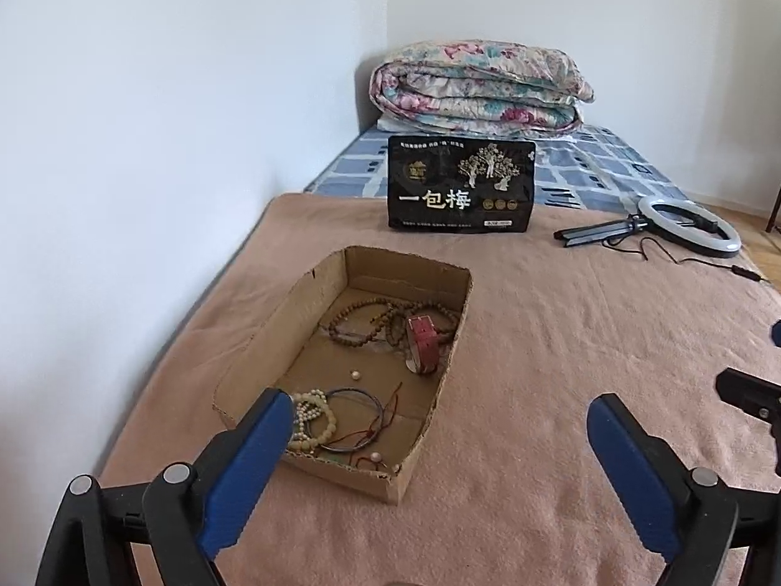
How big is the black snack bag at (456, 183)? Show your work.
True size ≈ 23.3 cm
Edges: (388, 183), (533, 185)
Size in the image = sqrt((533 - 388)^2 + (185 - 183)^2) = 145 px
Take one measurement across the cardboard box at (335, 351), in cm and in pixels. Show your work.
True size ≈ 18.4 cm
Edges: (262, 325), (439, 390)
Size in the image = sqrt((439 - 262)^2 + (390 - 325)^2) = 189 px
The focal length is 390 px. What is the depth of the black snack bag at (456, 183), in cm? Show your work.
Distance from the camera = focal length * true size / size in the image = 390 * 23.3 / 145 = 62.7 cm
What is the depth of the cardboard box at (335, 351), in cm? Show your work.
Distance from the camera = focal length * true size / size in the image = 390 * 18.4 / 189 = 38.0 cm
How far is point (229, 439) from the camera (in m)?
0.08
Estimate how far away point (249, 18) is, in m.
0.47
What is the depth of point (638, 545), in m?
0.23
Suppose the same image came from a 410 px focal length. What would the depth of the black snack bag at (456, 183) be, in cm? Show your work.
Distance from the camera = focal length * true size / size in the image = 410 * 23.3 / 145 = 65.9 cm
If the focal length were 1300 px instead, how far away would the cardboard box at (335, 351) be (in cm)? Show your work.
Distance from the camera = focal length * true size / size in the image = 1300 * 18.4 / 189 = 126.6 cm
